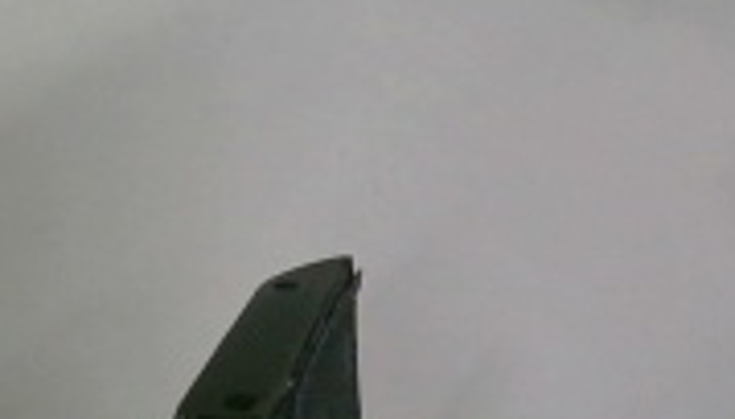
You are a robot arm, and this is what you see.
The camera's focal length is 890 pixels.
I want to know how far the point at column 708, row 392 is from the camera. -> 17.4 cm
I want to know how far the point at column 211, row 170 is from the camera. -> 18.6 cm
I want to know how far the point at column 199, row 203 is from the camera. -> 18.2 cm
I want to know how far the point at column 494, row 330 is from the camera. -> 17.5 cm
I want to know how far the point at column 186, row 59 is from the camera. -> 20.1 cm
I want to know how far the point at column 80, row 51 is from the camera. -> 19.8 cm
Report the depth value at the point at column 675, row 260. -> 19.2 cm
